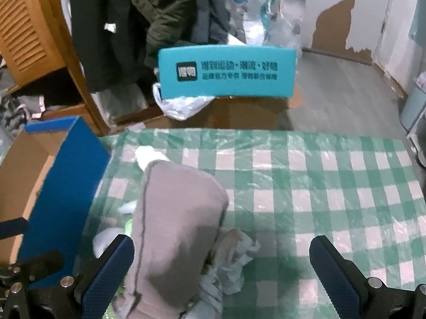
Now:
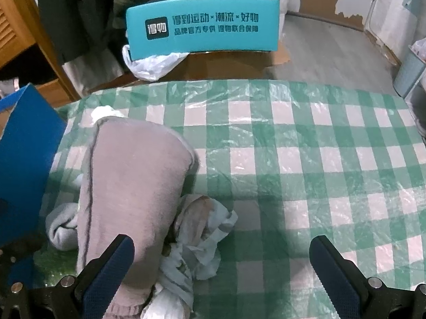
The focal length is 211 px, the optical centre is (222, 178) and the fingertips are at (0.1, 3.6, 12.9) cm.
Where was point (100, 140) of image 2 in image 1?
[152, 180]
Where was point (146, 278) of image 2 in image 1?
[189, 291]
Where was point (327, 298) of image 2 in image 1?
[329, 311]
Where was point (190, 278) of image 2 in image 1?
[221, 292]
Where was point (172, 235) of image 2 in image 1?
[209, 258]
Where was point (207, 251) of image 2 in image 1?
[236, 272]
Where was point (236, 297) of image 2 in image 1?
[255, 309]
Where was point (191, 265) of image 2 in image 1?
[223, 282]
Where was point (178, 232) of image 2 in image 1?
[214, 256]
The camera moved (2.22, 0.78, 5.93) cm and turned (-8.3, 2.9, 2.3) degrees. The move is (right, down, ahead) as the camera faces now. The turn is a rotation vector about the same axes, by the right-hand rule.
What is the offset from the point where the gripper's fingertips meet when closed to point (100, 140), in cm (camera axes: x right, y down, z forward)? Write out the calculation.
In image 1: (152, 180)
Lens distortion: too large to triangulate
Depth ≈ 18.1 cm
Right of the camera ≈ -12.0 cm
Down from the camera ≈ -3.7 cm
Offset = (right, down, depth) - fingertips = (-12.0, -3.7, 18.1) - (0.1, 3.6, 12.9) = (-12.1, -7.3, 5.2) cm
Would closing now pinch that exact spot? no
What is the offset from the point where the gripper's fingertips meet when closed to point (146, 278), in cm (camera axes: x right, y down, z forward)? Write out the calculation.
In image 1: (189, 291)
Lens distortion: too large to triangulate
Depth ≈ 15.3 cm
Right of the camera ≈ -6.3 cm
Down from the camera ≈ 8.4 cm
Offset = (right, down, depth) - fingertips = (-6.3, 8.4, 15.3) - (0.1, 3.6, 12.9) = (-6.4, 4.8, 2.4) cm
Would closing now pinch that exact spot? no
